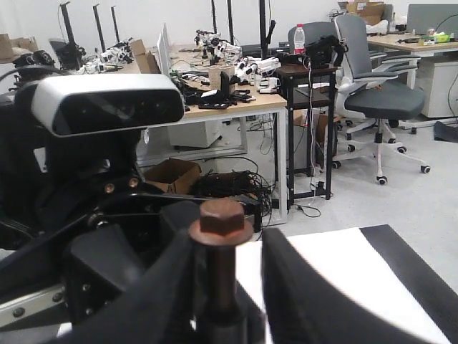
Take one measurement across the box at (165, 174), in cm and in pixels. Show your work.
Physical size ≈ 34.8 cm
Edges: (146, 171), (196, 180)
Size in pixels = √((196 - 146)² + (180 - 171)²) = 51 px
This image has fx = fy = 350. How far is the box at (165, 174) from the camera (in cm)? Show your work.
Distance from the camera = focal length × physical size / size in pixels = 350 × 34.8 / 51 = 238.8 cm
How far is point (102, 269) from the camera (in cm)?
13.9
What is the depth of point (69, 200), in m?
0.183
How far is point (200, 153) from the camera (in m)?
3.140
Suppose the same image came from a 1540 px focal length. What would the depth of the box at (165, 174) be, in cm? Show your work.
Distance from the camera = focal length × physical size / size in pixels = 1540 × 34.8 / 51 = 1050.8 cm
